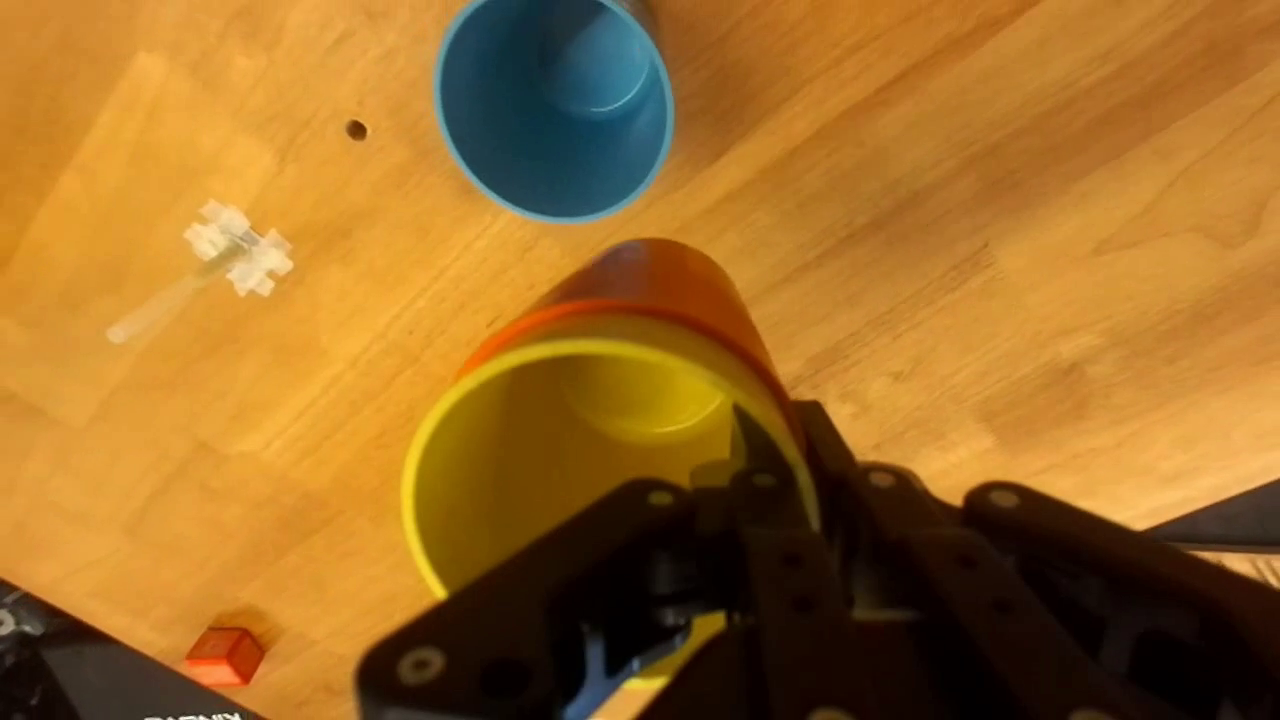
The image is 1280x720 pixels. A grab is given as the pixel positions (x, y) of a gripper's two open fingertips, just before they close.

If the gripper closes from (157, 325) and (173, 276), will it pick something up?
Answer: Yes

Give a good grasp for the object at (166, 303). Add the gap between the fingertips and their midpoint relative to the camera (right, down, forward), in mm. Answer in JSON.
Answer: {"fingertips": [[127, 293], [193, 325]], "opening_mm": 28, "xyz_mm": [-210, -24, 319]}

